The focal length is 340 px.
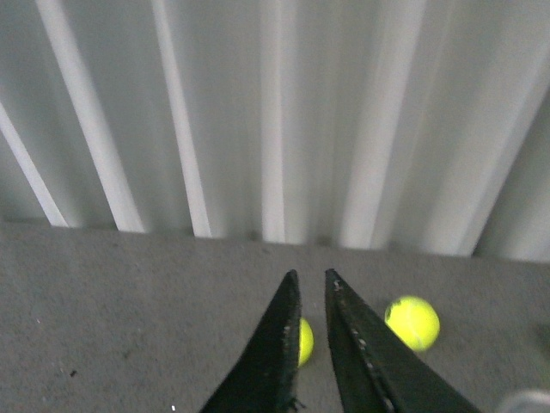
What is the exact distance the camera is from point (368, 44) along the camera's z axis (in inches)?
17.61

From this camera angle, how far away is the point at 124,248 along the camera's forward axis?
25.61 inches

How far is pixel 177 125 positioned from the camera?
1.694ft

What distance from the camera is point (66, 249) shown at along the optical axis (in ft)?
2.108

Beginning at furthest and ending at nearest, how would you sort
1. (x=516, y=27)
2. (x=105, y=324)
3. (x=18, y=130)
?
(x=18, y=130) > (x=105, y=324) > (x=516, y=27)

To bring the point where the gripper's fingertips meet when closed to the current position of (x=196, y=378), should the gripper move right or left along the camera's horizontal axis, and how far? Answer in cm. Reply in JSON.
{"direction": "left", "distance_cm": 11.0}

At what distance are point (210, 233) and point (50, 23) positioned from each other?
15.38 inches

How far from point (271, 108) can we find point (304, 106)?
0.163 ft

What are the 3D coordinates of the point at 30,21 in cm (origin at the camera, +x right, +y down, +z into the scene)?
(-33.7, -26.1, 47.0)

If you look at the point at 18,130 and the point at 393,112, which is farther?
the point at 18,130

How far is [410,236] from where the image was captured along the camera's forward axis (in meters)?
0.617

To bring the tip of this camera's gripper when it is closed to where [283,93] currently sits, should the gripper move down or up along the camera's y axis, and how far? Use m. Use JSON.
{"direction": "up", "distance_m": 0.188}

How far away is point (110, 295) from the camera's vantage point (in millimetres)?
552

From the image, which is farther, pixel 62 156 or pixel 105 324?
pixel 62 156

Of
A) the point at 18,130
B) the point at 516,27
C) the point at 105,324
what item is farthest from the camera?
the point at 18,130

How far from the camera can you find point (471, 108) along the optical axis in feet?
1.575

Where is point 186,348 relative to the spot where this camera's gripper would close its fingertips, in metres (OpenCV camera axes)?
(-0.131, 0.170, 0.374)

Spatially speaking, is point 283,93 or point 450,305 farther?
point 450,305

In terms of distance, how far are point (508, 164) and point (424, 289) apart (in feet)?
0.789

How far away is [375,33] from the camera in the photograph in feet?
1.444

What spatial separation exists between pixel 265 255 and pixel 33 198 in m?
0.449

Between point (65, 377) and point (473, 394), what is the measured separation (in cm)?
52.3

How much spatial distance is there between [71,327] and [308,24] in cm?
53.7

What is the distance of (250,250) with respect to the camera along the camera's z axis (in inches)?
25.90

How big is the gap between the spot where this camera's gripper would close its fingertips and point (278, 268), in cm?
52.4

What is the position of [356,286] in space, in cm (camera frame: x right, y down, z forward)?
(14.0, 12.9, 58.9)

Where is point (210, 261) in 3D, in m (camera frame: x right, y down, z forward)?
(-0.118, 0.091, 0.631)
